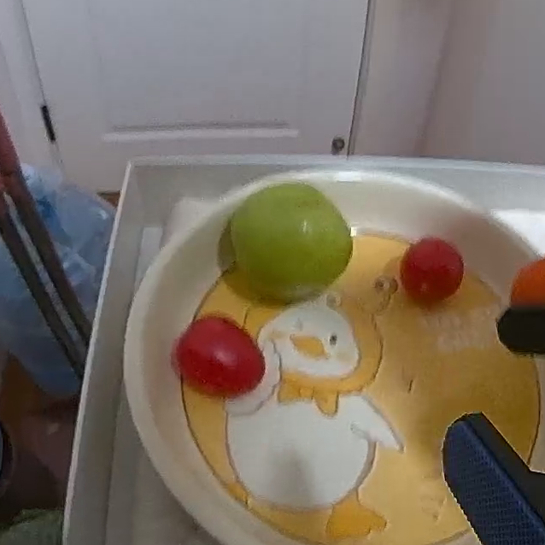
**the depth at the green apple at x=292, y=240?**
0.209 m

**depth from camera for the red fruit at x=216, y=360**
0.194 m

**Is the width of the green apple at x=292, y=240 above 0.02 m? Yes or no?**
yes

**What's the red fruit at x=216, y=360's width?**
0.034 m

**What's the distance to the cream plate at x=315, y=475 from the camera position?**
0.186 m

